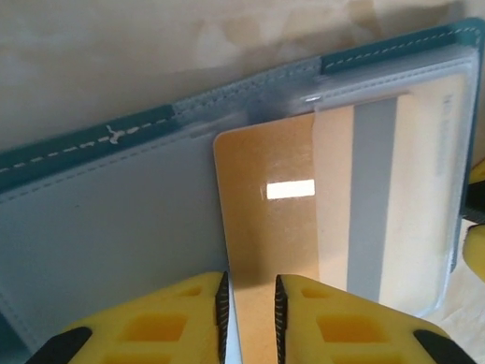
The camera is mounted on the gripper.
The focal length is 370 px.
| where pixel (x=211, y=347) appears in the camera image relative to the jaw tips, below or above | Below |
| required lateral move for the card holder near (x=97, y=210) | Left |
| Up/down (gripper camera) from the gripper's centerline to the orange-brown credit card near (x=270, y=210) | Up |
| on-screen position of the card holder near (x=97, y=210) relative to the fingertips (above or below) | Above |
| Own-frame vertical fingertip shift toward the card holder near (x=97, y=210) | Up |
